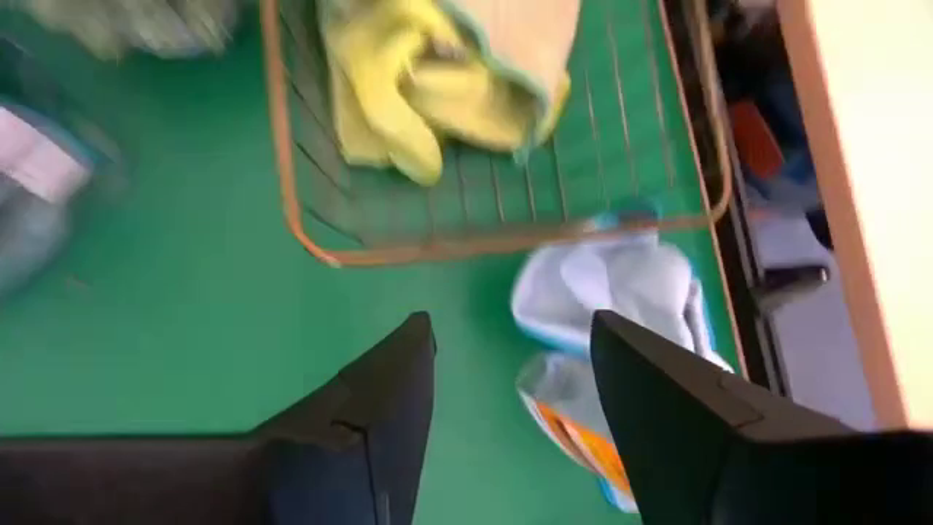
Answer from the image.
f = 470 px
The approach-axis offset between the TCP and the pale blue-white towel seen at [613, 292] is 0.15 metres.
Measured left/right from the fingertips, the pale blue-white towel seen at [613, 292] sits 0.07 metres right.
